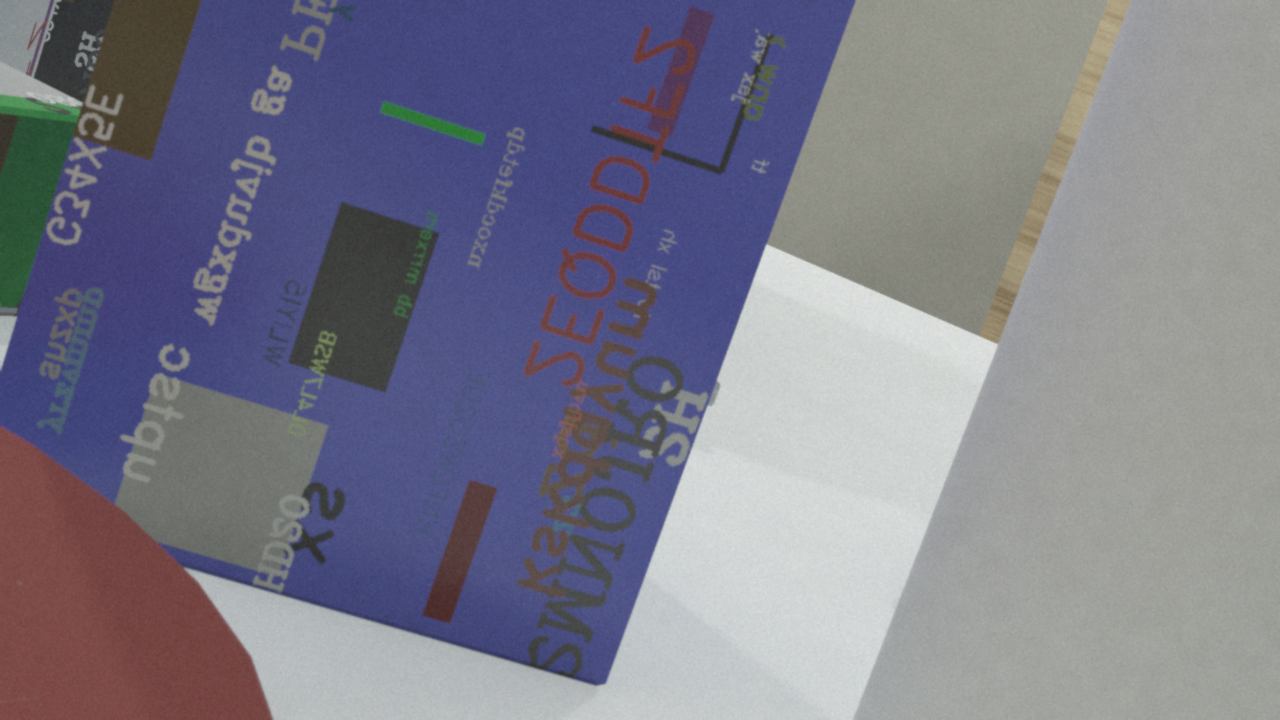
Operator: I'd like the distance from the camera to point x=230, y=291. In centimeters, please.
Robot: About 27.6 centimeters
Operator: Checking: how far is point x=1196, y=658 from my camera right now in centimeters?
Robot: About 21.4 centimeters
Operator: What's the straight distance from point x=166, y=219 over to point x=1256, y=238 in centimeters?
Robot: About 11.5 centimeters
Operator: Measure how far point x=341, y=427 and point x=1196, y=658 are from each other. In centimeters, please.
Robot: About 10.3 centimeters
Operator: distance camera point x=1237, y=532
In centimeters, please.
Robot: About 21.3 centimeters
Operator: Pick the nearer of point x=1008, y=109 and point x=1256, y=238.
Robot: Point x=1256, y=238
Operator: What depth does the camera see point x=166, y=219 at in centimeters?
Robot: About 27.4 centimeters
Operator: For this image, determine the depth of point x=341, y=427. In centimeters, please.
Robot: About 28.1 centimeters
